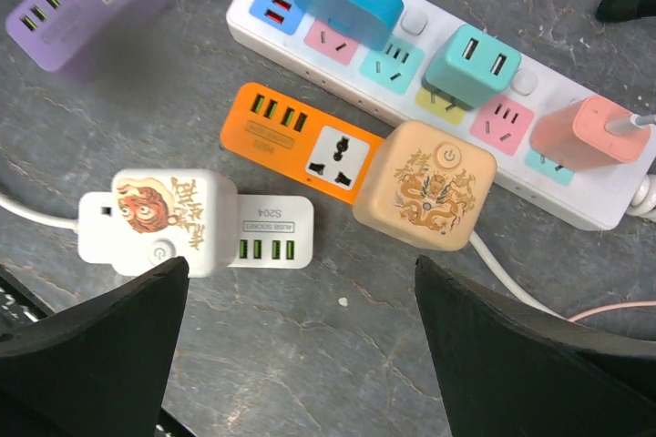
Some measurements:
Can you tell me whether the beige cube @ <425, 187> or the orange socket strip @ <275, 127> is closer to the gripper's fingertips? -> The beige cube
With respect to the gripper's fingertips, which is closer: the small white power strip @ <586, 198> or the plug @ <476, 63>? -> The plug
